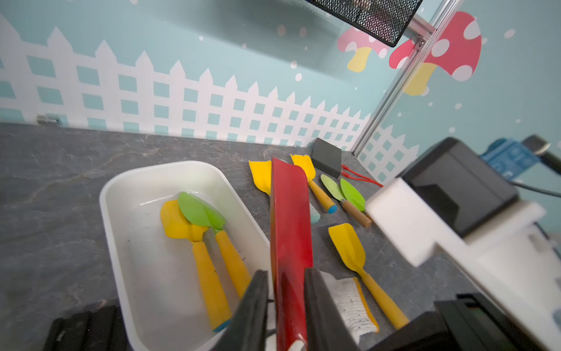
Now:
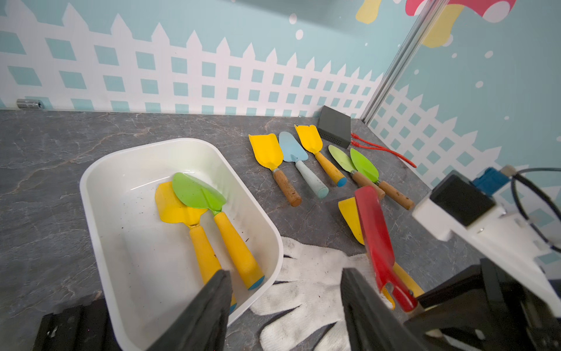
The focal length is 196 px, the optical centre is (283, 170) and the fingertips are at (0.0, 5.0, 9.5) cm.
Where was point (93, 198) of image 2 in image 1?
[110, 211]
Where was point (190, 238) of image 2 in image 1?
[192, 253]
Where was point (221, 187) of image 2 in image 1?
[222, 207]
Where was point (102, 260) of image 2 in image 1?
[118, 267]
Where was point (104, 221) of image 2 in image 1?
[116, 233]
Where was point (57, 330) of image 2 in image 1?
[65, 335]
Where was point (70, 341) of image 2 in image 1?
[77, 345]
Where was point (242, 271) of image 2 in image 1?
[239, 288]
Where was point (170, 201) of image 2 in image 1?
[175, 218]
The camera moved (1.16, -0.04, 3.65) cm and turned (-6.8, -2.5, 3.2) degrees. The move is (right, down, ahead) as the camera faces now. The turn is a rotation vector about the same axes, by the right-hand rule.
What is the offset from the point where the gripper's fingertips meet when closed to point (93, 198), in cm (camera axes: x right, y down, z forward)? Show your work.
Same point in image 1: (110, 211)
Lens distortion: small
Without the rotation = (110, 211) rotated by (6.8, 2.5, -3.2) degrees = (130, 195)
Parallax in x = 130 − 93 = 37 px
Pixels from centre = 130 − 283 = -153 px
Depth = (focal length × move right − pixels from centre × move ahead) / parallax = (196 × 1.16 − (-153) × 3.65) / 37 = (227.36 − (-558.45)) / 37 = 785.81 / 37 = 21.2 cm
Right of the camera = (x − centre x) × depth / focal length = (93 − 283) × 21.2 / 196 = -20.6 cm
Down from the camera = (y − centre y) × depth / focal length = (198 − 170) × 21.2 / 196 = 3.0 cm
Offset = (right, down, depth) − fingertips = (-20.6, 3.0, 21.2) − (0.0, 5.0, 9.5) = (-20.6, -2.0, 11.7) cm
Between the fingers? no
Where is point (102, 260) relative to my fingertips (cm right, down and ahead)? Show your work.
Same point in image 1: (118, 267)
Lens distortion: small
Without the rotation = (118, 267) rotated by (6.8, 2.5, -3.2) degrees = (144, 245)
Parallax in x = 144 − 102 = 42 px
Pixels from centre = 144 − 283 = -139 px
Depth = (focal length × move right − pixels from centre × move ahead) / parallax = (196 × 1.16 − (-139) × 3.65) / 42 = (227.36 − (-507.35)) / 42 = 734.71 / 42 = 17.5 cm
Right of the camera ≈ -16.1 cm
Down from the camera ≈ 7.6 cm
Offset = (right, down, depth) − fingertips = (-16.1, 7.6, 17.5) − (0.0, 5.0, 9.5) = (-16.1, 2.6, 8.0) cm
Between the fingers? no
